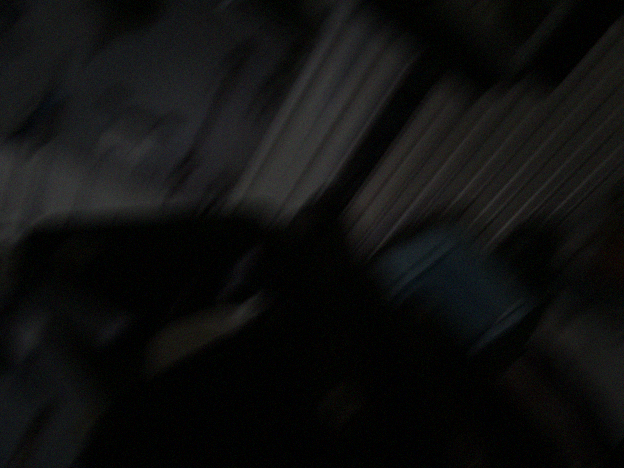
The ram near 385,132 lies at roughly 139 millimeters from the camera.
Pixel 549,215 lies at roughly 452 millimeters from the camera.
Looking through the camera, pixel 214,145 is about 354 millimeters away.
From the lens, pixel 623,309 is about 392 millimeters away.
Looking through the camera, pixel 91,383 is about 63 millimeters away.
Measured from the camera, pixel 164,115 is 335 millimeters away.
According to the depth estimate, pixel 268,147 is 367 millimeters from the camera.
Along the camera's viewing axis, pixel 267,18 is 244 millimeters out.
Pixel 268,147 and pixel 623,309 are 396 millimeters apart.
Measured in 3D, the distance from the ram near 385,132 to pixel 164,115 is 258 millimeters.
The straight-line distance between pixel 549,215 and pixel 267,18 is 391 millimeters.
